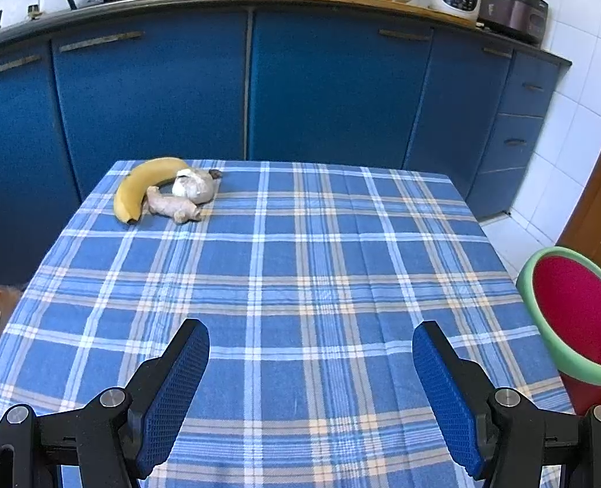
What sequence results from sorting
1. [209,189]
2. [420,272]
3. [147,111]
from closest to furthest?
1. [420,272]
2. [209,189]
3. [147,111]

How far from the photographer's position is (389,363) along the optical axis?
289mm

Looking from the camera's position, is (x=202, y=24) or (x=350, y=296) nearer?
(x=350, y=296)

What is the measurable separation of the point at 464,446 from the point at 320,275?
29.8 centimetres

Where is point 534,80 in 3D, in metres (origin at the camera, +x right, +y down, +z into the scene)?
(0.844, -0.587, 0.991)

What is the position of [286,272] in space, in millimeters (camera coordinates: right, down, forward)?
(-14, 30, 366)

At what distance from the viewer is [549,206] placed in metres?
1.273

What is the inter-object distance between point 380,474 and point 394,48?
0.826 m

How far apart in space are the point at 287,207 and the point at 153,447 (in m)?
0.394

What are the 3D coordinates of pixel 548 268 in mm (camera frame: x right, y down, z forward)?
(389, 43, 464)

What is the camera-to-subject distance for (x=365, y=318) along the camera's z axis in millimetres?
326

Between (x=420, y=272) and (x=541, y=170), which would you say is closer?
(x=420, y=272)

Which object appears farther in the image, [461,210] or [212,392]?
[461,210]

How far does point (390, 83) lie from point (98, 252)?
74.1cm

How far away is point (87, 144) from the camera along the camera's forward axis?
592mm

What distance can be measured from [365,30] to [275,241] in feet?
1.853

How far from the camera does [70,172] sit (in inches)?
23.88

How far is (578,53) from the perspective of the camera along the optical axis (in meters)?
0.920

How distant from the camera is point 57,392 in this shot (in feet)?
0.749

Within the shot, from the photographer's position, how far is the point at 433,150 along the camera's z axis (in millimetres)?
1008

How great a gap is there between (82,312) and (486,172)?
52.17 inches

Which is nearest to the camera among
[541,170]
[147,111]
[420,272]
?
[420,272]

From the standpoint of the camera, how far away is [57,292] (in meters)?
0.309
